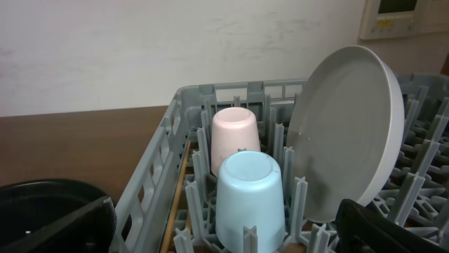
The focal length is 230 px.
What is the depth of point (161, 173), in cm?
28.1
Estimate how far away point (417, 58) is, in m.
0.578
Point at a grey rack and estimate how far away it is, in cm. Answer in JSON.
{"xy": [410, 201], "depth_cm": 23.5}
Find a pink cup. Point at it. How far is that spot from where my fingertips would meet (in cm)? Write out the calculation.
Where the fingertips would meet: at (222, 209), depth ≈ 9.5 cm
Pink cup: at (234, 123), depth ≈ 28.5 cm
Ahead = object depth - fingertip depth = 28.5 - 9.5 = 19.0 cm
Right of the fingertips ≈ 1.5 cm
Down from the fingertips ≈ -3.8 cm
Straight-line distance = √(ahead² + right² + down²) = √(19.0² + 1.5² + (-3.8)²) = 19.4 cm
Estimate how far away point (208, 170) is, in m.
0.335
